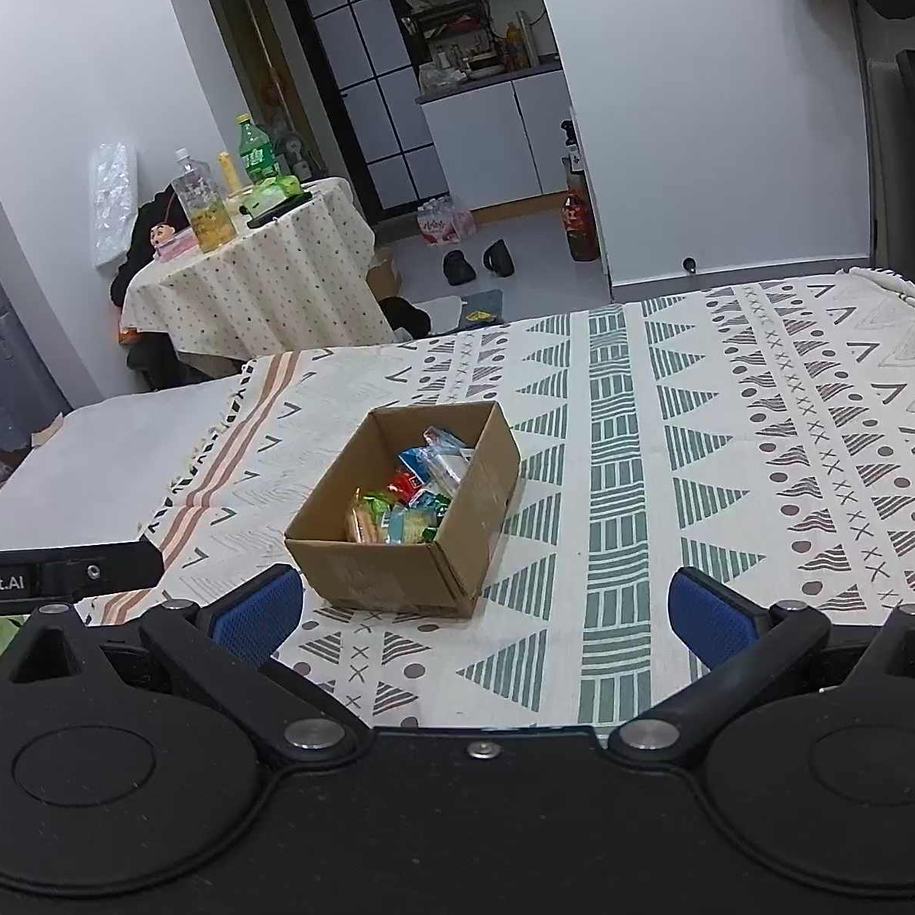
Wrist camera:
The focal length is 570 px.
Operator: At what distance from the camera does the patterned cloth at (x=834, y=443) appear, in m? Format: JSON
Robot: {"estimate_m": 0.501}
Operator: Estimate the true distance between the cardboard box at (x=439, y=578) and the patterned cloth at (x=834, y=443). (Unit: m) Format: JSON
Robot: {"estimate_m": 0.410}
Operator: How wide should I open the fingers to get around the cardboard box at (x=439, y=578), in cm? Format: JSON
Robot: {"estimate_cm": 18.5}
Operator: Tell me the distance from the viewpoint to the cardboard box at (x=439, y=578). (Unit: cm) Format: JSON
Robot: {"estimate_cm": 43.5}
